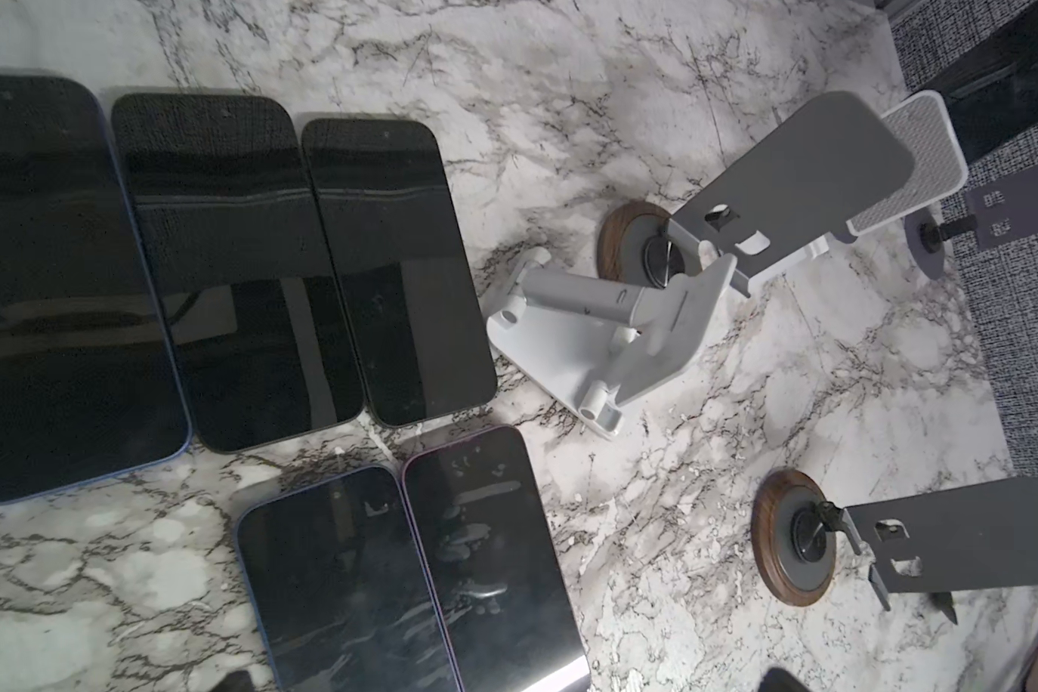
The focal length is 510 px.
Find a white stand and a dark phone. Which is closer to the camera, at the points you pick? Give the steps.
White stand: at (590, 337), depth ≈ 30.9 cm
Dark phone: at (378, 177), depth ≈ 25.9 cm
Comparison: 25.9 < 30.9
Closer: dark phone
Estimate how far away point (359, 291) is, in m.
0.246
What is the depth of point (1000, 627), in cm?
52.5
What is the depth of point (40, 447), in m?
0.183
